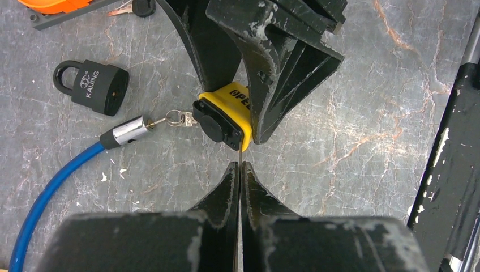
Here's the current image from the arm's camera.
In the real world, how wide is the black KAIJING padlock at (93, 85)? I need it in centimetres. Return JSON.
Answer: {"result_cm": 5.1}
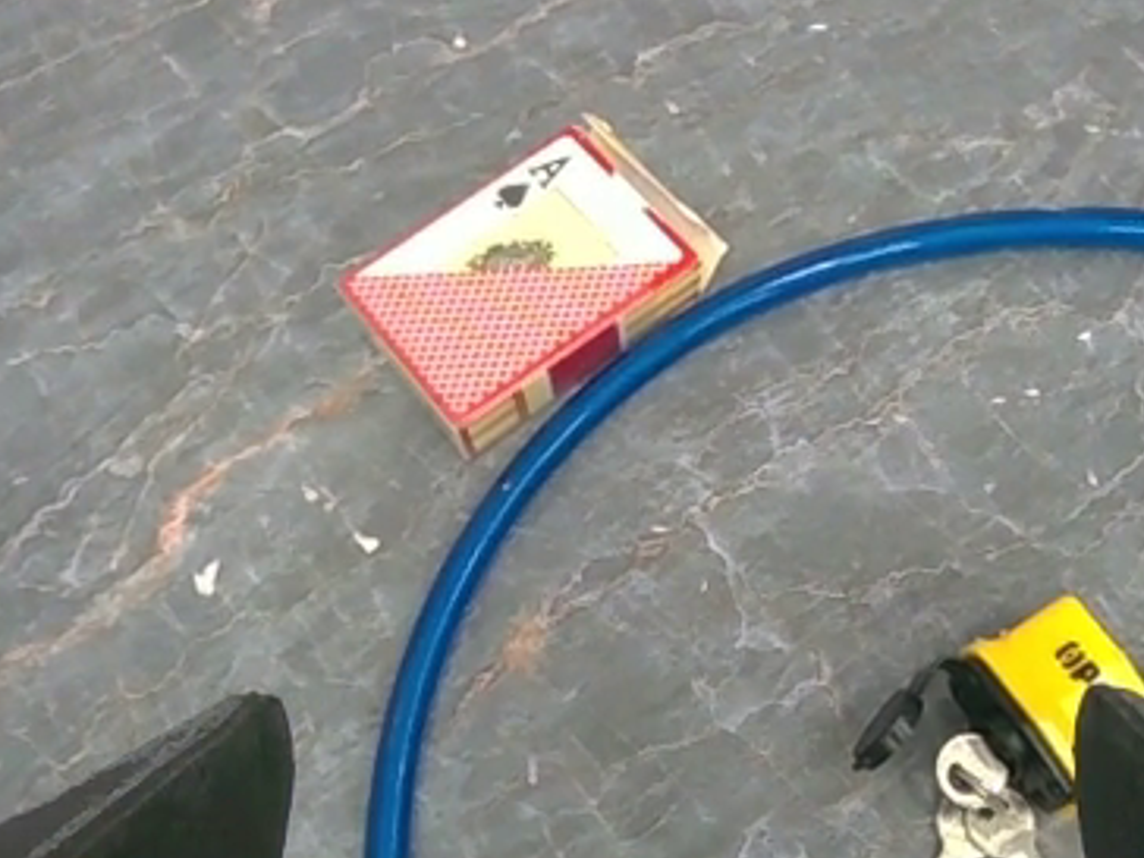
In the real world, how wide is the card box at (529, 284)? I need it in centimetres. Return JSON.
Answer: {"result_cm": 6.8}
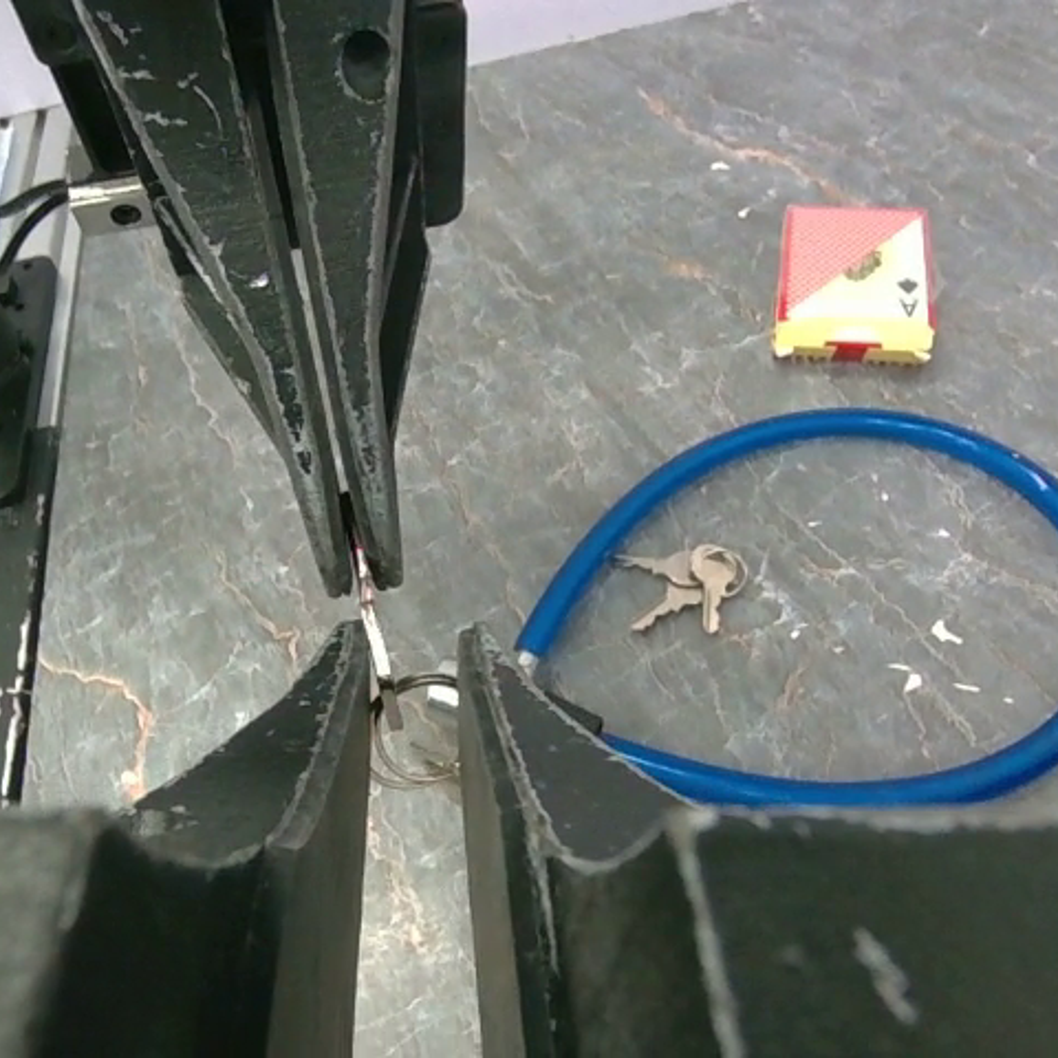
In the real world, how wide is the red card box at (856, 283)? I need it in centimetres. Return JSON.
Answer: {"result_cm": 6.5}
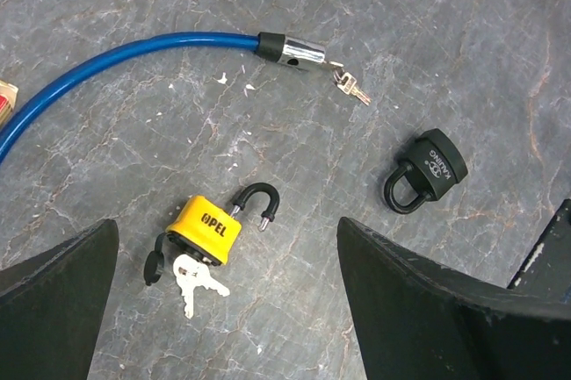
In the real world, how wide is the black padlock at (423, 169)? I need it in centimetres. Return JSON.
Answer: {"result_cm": 5.5}
